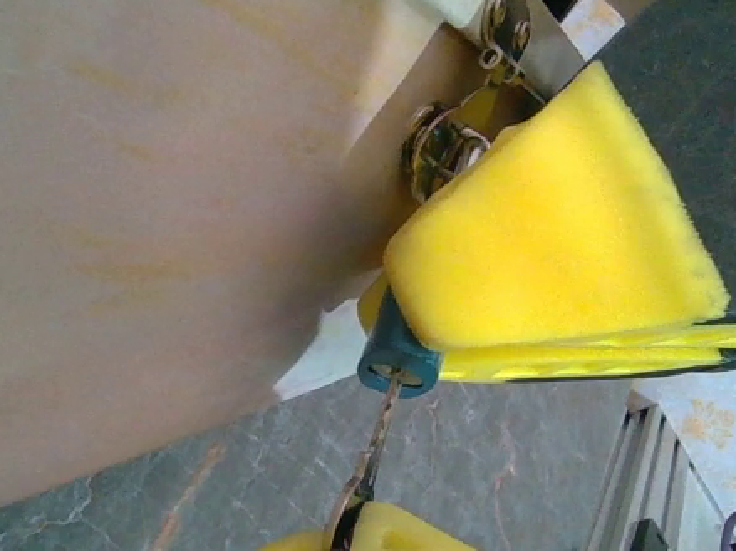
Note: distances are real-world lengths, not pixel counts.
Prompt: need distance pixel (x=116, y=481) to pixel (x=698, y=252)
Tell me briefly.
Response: About 18.6 centimetres apart.

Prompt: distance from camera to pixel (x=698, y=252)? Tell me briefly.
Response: 8.2 centimetres or so.

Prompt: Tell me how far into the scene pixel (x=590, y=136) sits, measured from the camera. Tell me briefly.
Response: I'd say 8.5 centimetres.

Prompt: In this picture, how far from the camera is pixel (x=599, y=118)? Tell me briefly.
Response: Roughly 8.5 centimetres.

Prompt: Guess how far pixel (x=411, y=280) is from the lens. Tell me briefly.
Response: It's about 8.8 centimetres away.

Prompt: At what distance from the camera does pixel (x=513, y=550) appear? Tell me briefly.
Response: Roughly 36.9 centimetres from the viewpoint.

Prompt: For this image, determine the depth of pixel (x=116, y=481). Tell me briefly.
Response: I'd say 20.5 centimetres.

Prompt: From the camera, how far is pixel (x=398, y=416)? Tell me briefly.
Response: That's 34.2 centimetres.

